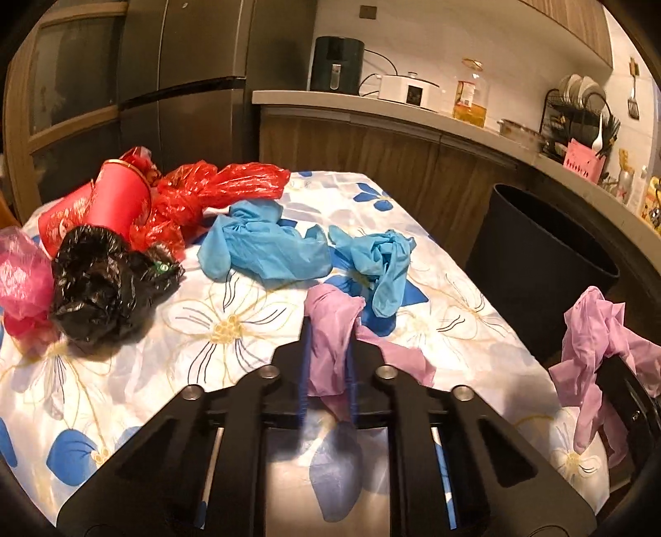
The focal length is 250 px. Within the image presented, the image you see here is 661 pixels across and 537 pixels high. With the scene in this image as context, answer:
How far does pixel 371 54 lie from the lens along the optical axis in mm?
927

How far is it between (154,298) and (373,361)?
143 mm

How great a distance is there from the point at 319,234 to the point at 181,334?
4.34 inches

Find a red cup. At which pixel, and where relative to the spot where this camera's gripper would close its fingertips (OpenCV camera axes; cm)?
(116, 203), offset (-17.6, -8.5, 1.9)

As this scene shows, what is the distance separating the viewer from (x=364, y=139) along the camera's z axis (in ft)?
2.384

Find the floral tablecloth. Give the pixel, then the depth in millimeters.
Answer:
(223, 331), 138 millimeters

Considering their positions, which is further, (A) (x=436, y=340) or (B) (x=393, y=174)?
(B) (x=393, y=174)

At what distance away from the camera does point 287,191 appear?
35.4 cm

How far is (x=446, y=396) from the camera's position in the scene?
6.3 centimetres

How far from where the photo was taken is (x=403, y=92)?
2.540 feet

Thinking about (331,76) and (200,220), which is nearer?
(200,220)

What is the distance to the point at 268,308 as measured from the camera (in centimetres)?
15.6

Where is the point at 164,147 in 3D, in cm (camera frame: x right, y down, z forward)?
(-63.2, -44.6, 74.6)

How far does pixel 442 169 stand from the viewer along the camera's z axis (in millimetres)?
713

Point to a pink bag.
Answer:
(21, 269)

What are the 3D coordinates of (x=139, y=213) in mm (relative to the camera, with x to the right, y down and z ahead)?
(-171, -45, 179)

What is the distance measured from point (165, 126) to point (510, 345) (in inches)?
43.00

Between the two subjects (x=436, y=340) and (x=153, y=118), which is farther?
(x=153, y=118)

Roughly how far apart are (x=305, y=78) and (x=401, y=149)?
74.8 centimetres

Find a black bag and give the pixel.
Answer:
[99,285]

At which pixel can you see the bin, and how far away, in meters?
(537, 248), 0.182 meters

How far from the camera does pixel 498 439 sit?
4.1 cm

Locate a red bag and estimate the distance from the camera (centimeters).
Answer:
(215, 186), 19.6 centimeters
